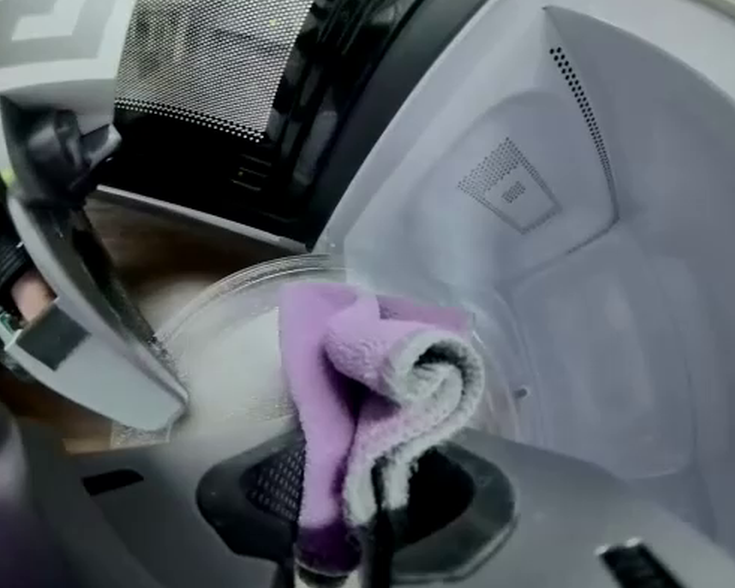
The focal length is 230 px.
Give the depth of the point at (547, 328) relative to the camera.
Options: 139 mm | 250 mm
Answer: 250 mm
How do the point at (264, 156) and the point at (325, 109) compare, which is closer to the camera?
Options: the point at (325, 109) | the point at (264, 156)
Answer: the point at (325, 109)
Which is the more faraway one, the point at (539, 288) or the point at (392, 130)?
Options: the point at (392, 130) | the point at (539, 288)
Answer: the point at (539, 288)
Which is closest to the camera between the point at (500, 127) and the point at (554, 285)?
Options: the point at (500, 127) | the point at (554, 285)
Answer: the point at (500, 127)
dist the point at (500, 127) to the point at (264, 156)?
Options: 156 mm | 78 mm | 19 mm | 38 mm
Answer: 156 mm
